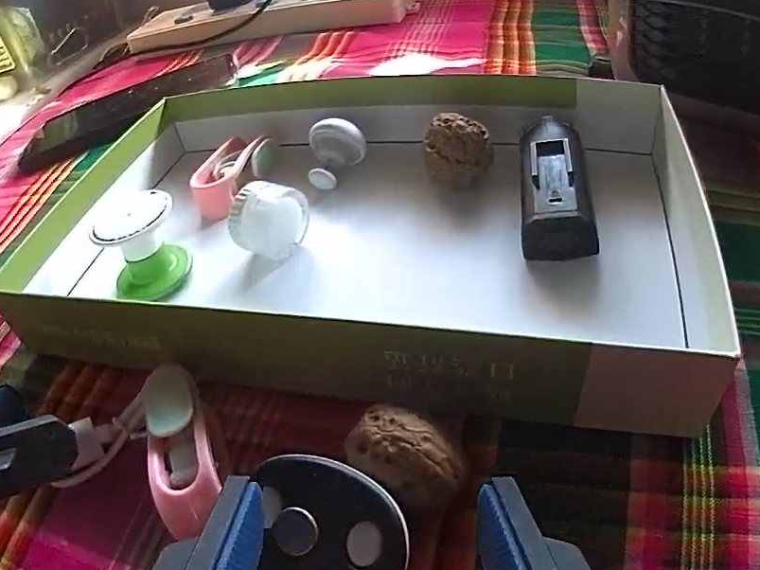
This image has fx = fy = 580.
**Question:** If the camera pans steadily, which direction, right or left, keeps the pink clip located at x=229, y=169 in view the longest?
**Answer:** left

**Question:** In Hebrew reading order, which of the pink clip or the walnut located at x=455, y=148 would be read first?
**Answer:** the walnut

